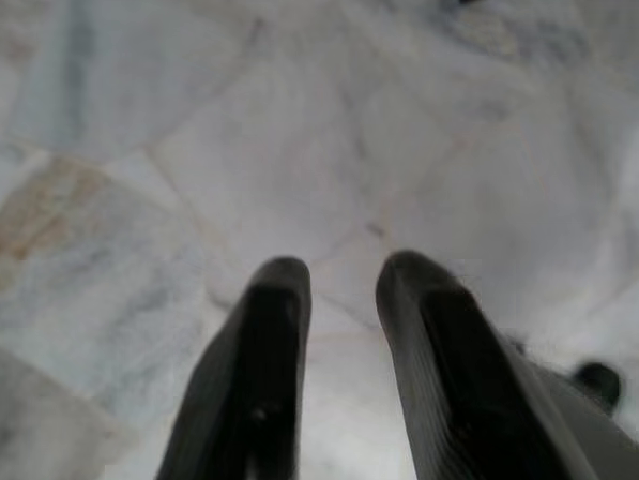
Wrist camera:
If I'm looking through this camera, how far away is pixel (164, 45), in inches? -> Approx. 30.3 in.
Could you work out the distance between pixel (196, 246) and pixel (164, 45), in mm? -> Approx. 377 mm.
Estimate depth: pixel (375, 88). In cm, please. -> Approx. 67.8 cm.
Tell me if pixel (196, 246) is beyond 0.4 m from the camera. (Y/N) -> Y.
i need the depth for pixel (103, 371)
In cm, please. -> Approx. 67.3 cm.
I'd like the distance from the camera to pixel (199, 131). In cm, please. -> Approx. 69.9 cm.
